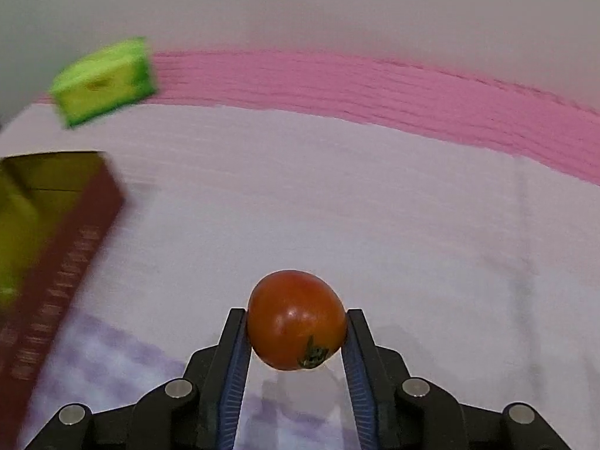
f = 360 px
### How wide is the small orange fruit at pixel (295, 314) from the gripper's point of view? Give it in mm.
31 mm

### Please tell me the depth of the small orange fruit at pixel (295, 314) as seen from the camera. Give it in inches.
4.0 in

